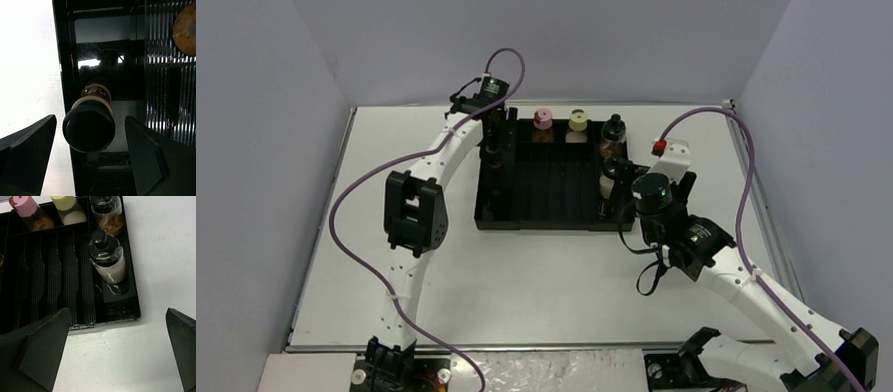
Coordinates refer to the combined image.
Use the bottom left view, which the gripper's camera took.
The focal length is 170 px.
<question>How deep is the pink-capped bottle at (24, 205) relative to the fingertips, in the gripper's pointing direction?
Options: 136 mm | 421 mm | 289 mm | 198 mm</question>
<answer>289 mm</answer>
<question>Compute the lateral displacement of the yellow-capped bottle at (63, 198) from the center of the fingertips.
Options: 114 mm to the right | 114 mm to the left</question>
<answer>114 mm to the left</answer>
<question>The pink-capped bottle at (24, 205): left or right of the hand?
Options: right | left</question>
<answer>left</answer>
<question>Camera-to-yellow-capped bottle at (63, 198) range?
Options: 352 mm | 222 mm</question>
<answer>352 mm</answer>
